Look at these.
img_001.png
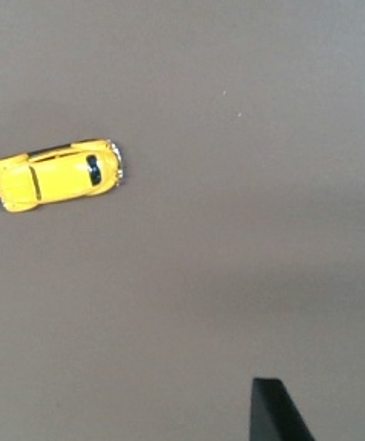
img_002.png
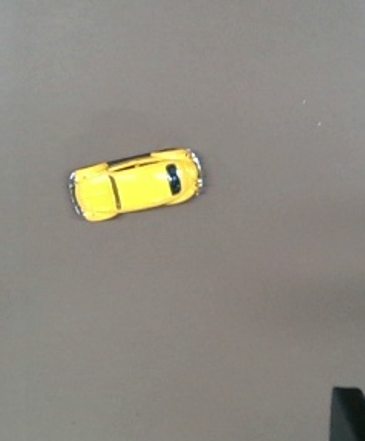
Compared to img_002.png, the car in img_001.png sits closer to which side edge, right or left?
left

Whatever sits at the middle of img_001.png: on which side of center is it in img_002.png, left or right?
right

